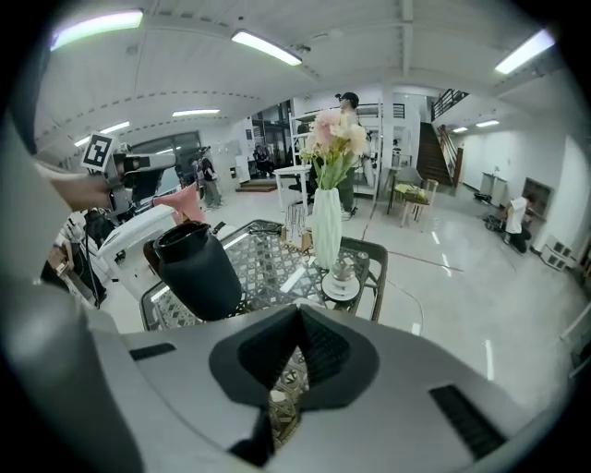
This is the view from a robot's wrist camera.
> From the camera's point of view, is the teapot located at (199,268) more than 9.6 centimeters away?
Yes
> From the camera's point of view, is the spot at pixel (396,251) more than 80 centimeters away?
Yes
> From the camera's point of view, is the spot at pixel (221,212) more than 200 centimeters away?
Yes
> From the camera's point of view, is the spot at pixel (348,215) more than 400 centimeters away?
No
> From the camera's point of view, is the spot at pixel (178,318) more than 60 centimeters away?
No
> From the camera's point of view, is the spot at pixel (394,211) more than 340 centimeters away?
No
